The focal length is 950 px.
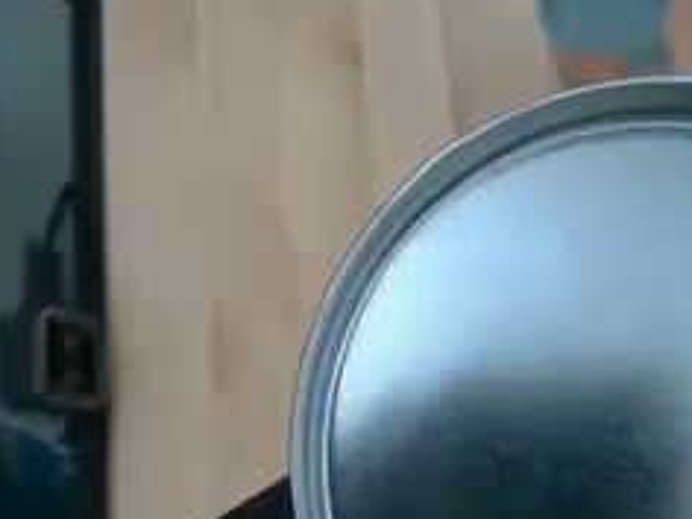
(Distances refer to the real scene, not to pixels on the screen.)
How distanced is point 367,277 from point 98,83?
51.3 centimetres

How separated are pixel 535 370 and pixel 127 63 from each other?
0.519 m

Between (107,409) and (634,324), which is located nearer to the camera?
(634,324)

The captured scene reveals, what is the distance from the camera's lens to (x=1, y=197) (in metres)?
1.661

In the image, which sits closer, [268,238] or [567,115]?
[567,115]

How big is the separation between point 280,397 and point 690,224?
1.338 feet

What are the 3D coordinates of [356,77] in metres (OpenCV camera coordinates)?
(0.008, -0.096, 0.525)

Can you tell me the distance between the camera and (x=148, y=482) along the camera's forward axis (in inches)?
19.48

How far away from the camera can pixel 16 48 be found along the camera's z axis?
5.721 ft

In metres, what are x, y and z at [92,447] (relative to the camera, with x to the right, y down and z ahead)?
(-0.121, 0.094, 0.508)

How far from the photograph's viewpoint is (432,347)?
0.091 meters

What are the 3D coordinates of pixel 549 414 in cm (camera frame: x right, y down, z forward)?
(1.9, 1.4, 8.7)

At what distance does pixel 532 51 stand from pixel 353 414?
43.3 centimetres

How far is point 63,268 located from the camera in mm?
520

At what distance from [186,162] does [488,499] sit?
0.472m

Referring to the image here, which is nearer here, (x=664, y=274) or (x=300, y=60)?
(x=664, y=274)

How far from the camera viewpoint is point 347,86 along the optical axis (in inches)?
20.66

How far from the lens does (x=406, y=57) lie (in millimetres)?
518

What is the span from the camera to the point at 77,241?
540mm

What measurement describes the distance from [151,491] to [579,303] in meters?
0.433

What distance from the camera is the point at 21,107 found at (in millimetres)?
1703
